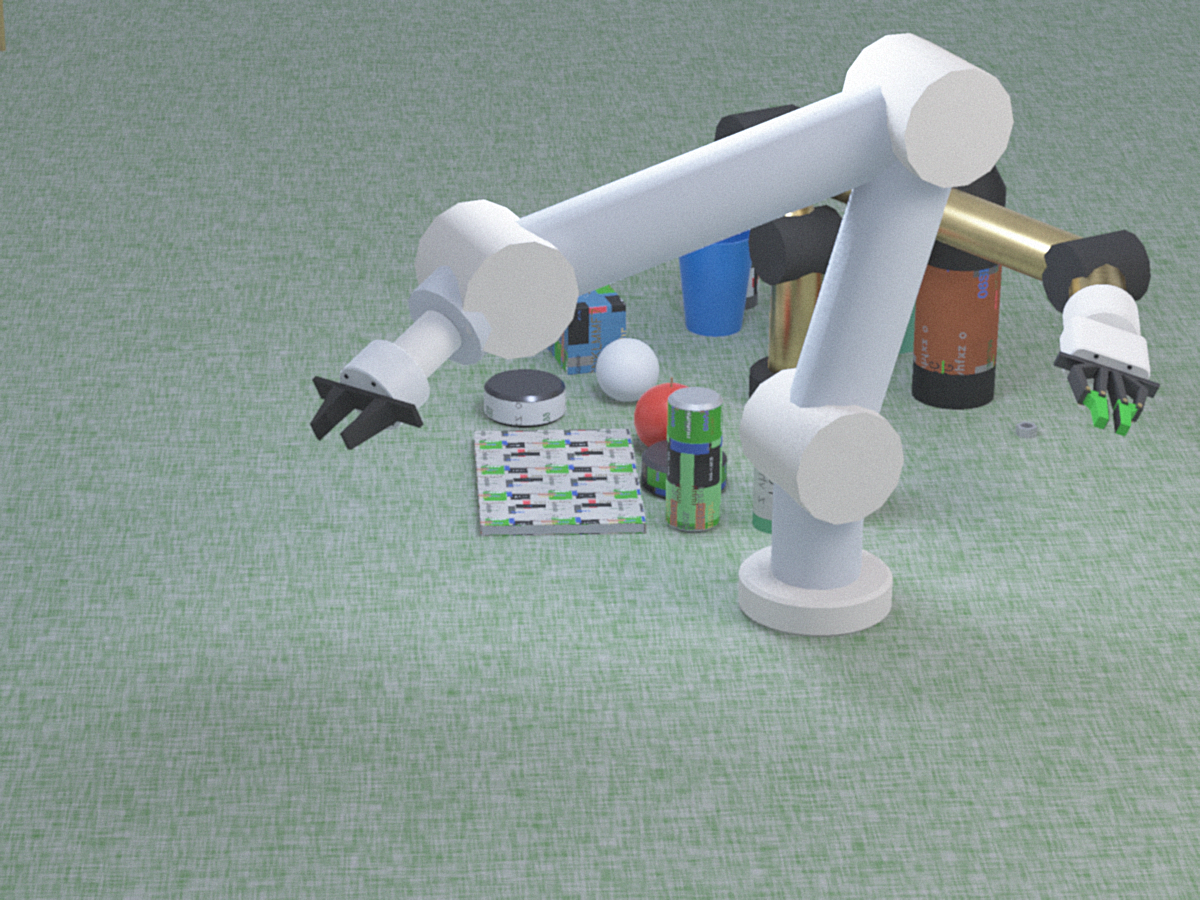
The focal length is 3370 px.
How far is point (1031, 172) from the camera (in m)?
4.274
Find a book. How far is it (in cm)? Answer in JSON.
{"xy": [558, 483], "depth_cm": 333.2}
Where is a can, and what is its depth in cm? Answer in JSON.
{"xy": [694, 459], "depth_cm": 322.0}
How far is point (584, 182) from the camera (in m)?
4.221
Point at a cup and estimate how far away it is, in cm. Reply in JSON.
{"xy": [716, 286], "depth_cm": 370.5}
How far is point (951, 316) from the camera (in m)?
3.508
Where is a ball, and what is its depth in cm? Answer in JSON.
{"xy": [627, 369], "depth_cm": 351.9}
